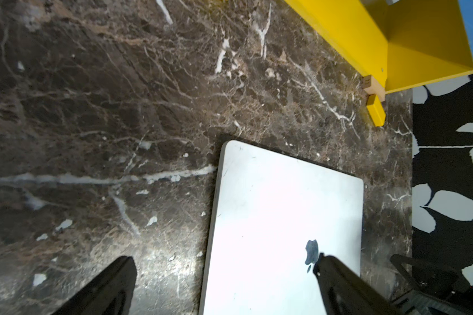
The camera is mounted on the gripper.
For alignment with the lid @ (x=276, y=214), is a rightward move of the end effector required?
yes
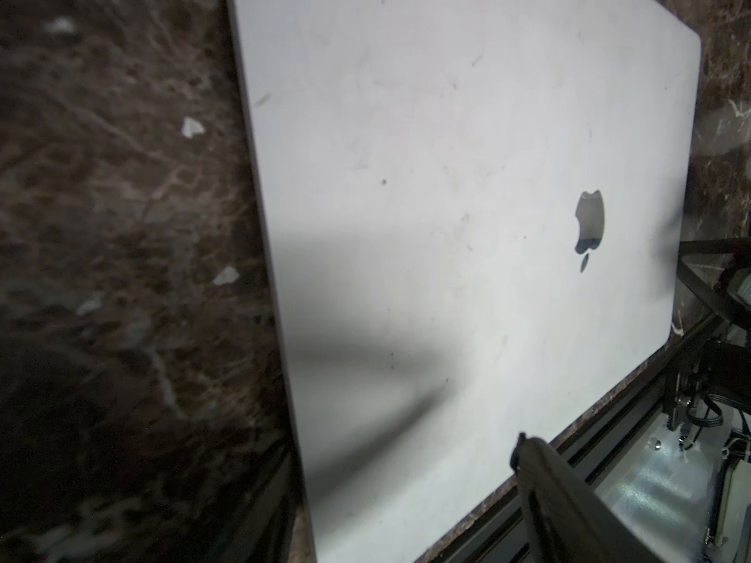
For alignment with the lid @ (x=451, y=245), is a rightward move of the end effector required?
yes
